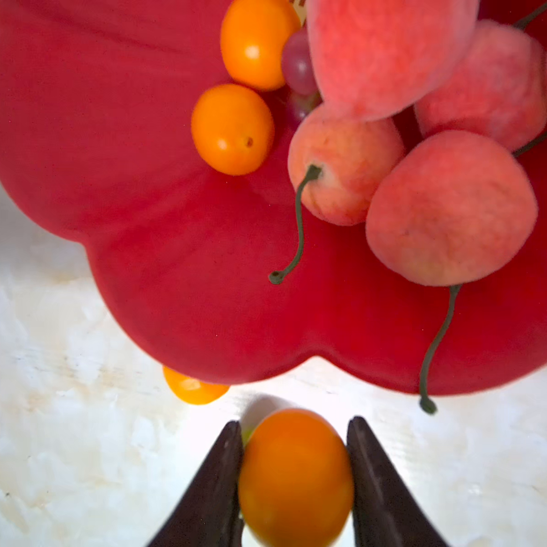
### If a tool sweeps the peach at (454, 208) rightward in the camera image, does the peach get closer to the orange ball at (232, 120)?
no

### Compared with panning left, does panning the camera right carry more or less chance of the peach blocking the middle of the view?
more

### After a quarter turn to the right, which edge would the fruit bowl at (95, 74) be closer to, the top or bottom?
top

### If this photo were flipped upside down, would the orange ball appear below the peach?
yes

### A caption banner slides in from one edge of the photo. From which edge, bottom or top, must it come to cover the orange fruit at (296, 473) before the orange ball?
bottom

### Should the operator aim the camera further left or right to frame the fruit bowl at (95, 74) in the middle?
left

